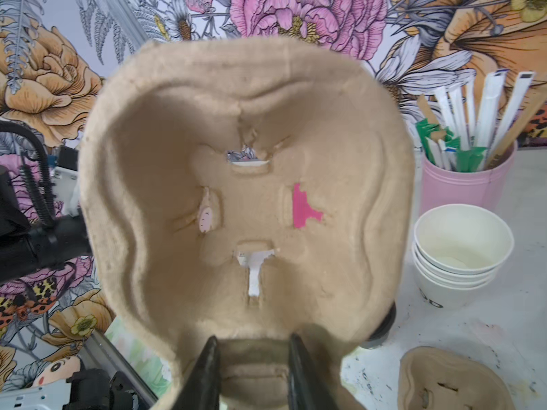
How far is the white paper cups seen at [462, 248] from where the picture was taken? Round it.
13 inches
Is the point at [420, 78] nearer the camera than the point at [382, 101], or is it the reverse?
the point at [382, 101]
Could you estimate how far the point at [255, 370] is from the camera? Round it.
4 inches
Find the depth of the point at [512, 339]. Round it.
13 inches
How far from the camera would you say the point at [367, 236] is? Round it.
3 inches
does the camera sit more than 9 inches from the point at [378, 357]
yes
